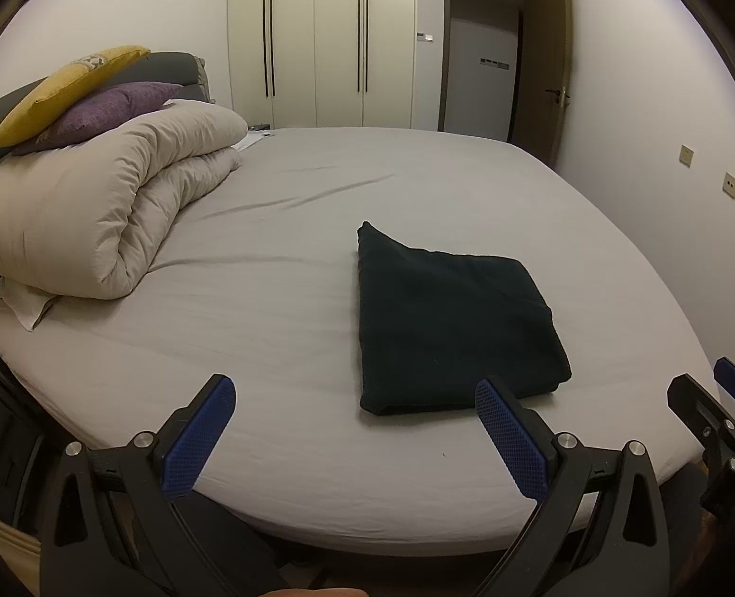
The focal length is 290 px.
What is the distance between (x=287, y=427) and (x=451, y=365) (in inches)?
7.88

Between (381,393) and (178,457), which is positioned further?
(381,393)

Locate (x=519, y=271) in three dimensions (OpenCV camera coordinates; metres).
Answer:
(0.277, -0.048, 0.481)

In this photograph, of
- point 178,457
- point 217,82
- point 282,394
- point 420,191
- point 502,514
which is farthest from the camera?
point 217,82

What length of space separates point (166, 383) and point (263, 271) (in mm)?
252

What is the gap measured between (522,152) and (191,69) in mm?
2039

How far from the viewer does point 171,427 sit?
68 mm

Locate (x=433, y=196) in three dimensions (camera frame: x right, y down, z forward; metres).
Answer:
(0.179, -0.272, 0.740)

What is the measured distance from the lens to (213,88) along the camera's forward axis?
5.302 feet

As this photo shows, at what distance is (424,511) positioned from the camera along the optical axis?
0.218m

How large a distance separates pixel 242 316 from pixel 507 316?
0.391 metres

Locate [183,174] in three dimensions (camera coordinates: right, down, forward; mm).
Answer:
(-449, -303, 565)

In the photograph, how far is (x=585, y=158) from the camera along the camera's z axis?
1618mm

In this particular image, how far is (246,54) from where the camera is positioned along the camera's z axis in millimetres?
1545

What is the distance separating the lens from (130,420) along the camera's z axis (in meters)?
0.258

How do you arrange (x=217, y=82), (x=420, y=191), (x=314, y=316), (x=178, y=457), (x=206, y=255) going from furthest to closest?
(x=217, y=82)
(x=420, y=191)
(x=206, y=255)
(x=314, y=316)
(x=178, y=457)

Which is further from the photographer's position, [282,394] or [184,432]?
[282,394]

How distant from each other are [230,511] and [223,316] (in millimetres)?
279

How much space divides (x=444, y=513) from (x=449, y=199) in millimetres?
709

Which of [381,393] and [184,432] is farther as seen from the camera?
[381,393]

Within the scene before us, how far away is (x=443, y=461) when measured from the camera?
0.255 meters

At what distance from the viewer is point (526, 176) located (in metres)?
0.961

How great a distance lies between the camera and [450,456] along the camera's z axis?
0.852 feet
